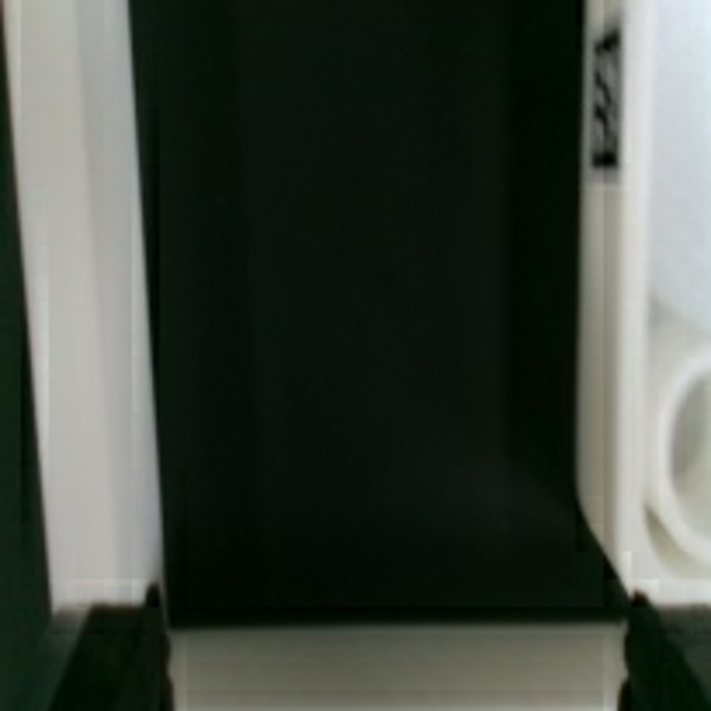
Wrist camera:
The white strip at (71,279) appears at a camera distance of 0.152m.
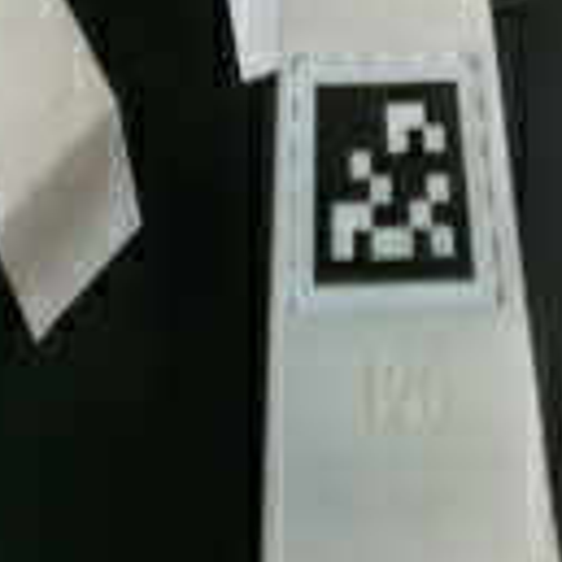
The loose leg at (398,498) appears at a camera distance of 0.074m.
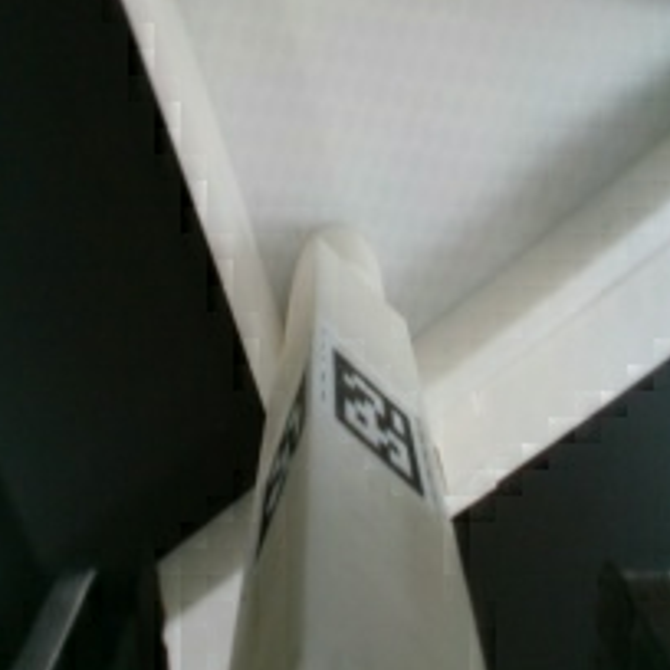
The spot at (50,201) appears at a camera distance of 0.179m.
